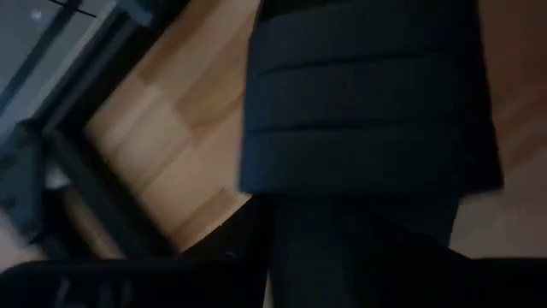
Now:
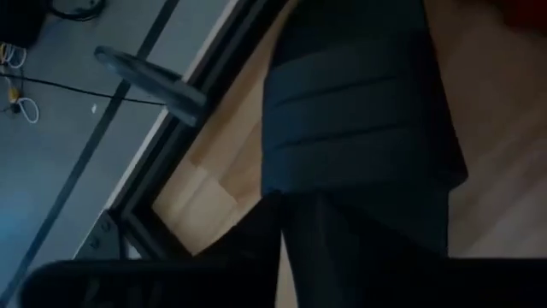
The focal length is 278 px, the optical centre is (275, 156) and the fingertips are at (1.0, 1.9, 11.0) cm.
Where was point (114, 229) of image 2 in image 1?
[28, 148]
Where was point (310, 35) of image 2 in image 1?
out of view
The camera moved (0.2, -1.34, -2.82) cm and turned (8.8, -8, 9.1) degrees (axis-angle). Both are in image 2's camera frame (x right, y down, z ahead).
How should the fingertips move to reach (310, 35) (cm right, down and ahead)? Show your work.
Same point in image 1: out of view, so can't triangulate
Depth by eye ≈ 14.6 cm
Right of the camera = (x − centre x) × depth / focal length = (310 − 275) × 14.6 / 278 = 1.8 cm
Down from the camera = (y − centre y) × depth / focal length = (35 − 156) × 14.6 / 278 = -6.4 cm
Offset = (right, down, depth) − fingertips = (1.8, -6.4, 14.6) − (1.0, 1.9, 11.0) = (0.8, -8.3, 3.6) cm
Between the fingers? no
